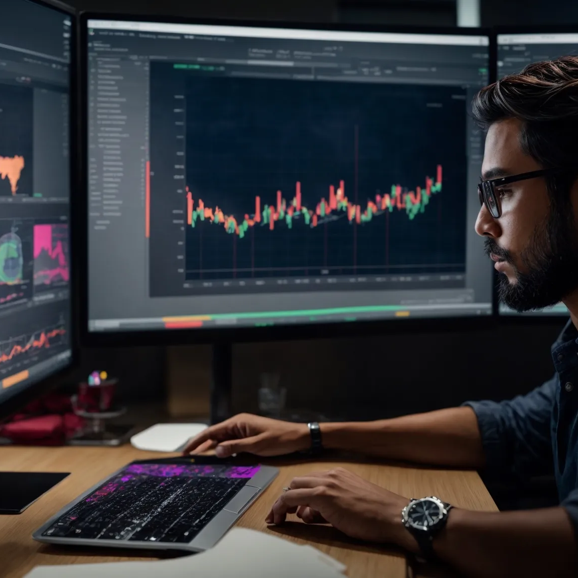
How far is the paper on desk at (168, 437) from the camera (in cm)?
138.5
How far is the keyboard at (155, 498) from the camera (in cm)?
100.2
